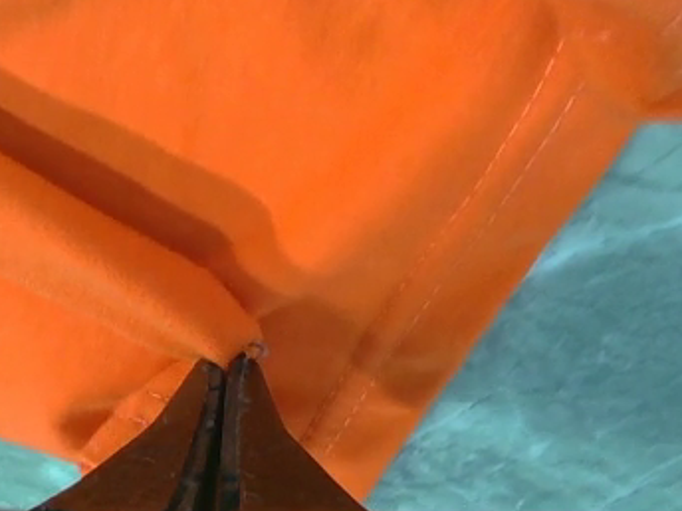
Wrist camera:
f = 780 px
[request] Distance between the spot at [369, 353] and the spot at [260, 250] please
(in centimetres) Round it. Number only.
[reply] 3
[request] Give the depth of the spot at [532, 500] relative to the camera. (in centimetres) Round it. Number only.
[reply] 18
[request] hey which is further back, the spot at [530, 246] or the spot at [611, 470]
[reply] spot at [611, 470]
